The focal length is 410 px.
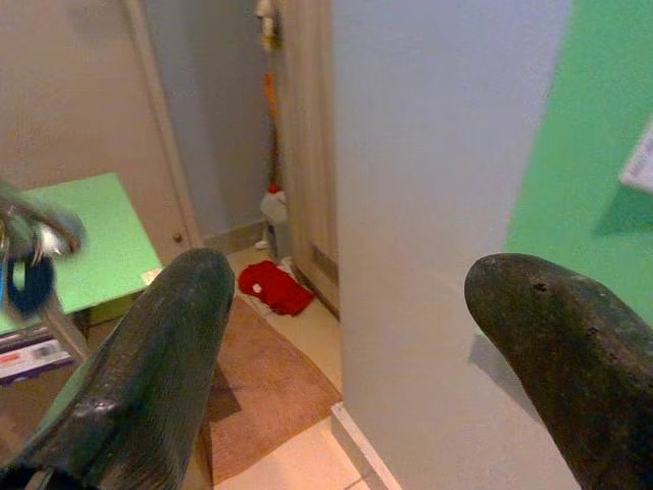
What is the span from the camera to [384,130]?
44.7 cm

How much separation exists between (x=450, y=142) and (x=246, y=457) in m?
0.800

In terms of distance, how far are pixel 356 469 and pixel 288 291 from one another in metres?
0.509

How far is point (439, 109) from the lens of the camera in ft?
1.199

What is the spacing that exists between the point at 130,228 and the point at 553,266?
0.662 metres

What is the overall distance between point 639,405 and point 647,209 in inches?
8.97

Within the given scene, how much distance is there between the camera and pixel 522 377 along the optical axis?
0.277 feet

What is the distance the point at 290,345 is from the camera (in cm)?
108.7

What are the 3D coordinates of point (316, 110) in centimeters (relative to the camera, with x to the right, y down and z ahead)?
(-1.6, -26.5, 84.6)

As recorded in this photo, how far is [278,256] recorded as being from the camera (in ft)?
4.301

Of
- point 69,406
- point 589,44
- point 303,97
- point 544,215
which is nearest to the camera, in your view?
point 69,406

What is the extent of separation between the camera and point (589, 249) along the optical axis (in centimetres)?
27.1

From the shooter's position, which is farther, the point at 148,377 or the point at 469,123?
the point at 469,123

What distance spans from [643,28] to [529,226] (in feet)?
0.460

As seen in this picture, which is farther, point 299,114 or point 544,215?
point 299,114

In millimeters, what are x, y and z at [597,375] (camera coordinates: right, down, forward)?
(43, 21, 64)

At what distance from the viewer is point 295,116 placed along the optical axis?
0.935 m

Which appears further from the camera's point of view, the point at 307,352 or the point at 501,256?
the point at 307,352

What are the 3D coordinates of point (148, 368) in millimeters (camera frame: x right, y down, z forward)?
(-26, 19, 61)

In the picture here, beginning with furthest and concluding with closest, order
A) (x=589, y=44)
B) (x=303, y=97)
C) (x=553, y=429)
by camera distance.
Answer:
(x=303, y=97)
(x=589, y=44)
(x=553, y=429)

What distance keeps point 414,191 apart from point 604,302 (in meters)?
0.374

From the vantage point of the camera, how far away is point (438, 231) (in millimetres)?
422

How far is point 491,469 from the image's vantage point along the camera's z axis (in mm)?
479
